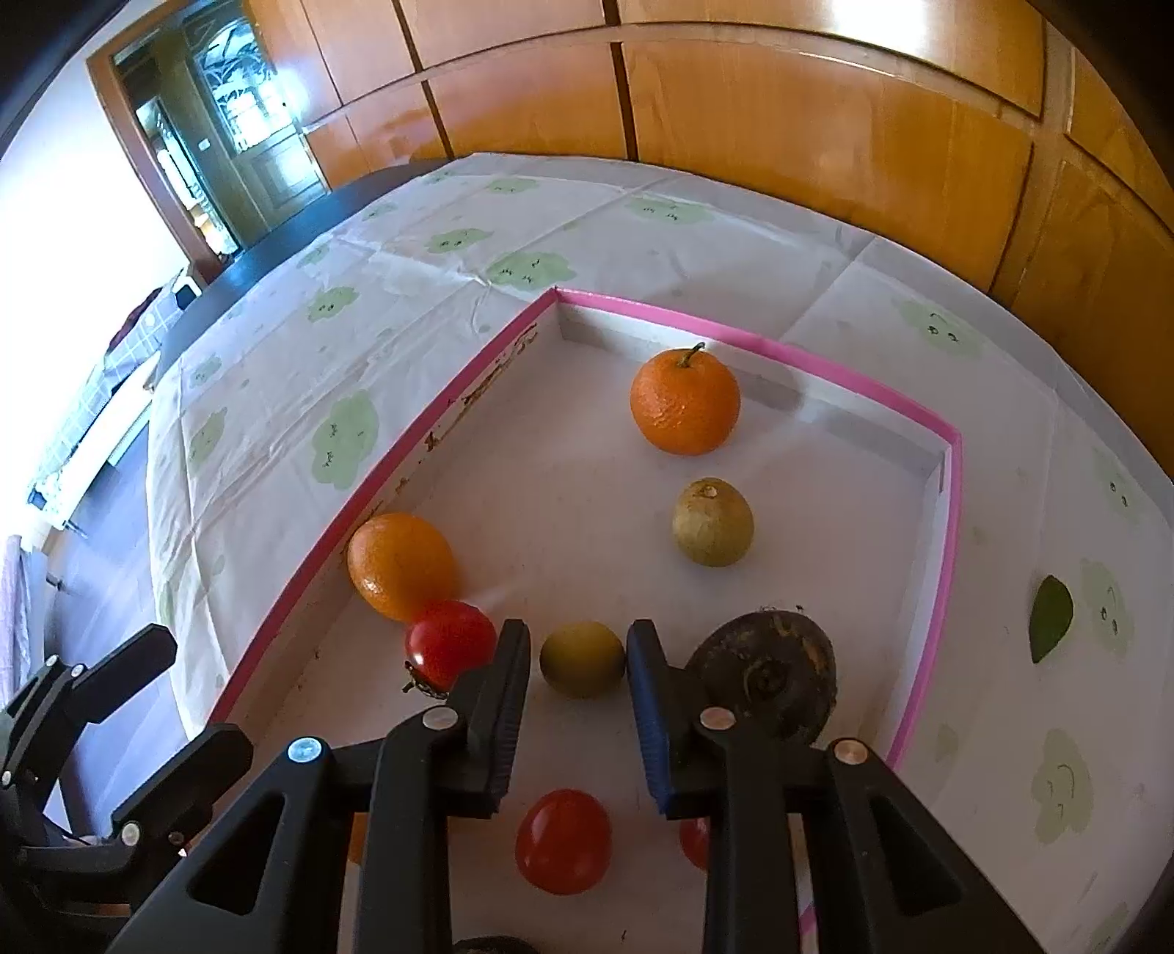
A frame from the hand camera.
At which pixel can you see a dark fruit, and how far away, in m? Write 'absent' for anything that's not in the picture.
767,674, 0.10 m

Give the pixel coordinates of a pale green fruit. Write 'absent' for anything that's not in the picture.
712,523

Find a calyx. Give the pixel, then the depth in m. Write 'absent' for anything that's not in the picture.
423,685, 0.12 m

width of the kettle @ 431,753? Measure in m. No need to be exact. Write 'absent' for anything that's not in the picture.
absent

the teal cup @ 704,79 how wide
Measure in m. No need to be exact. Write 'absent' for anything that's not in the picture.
absent

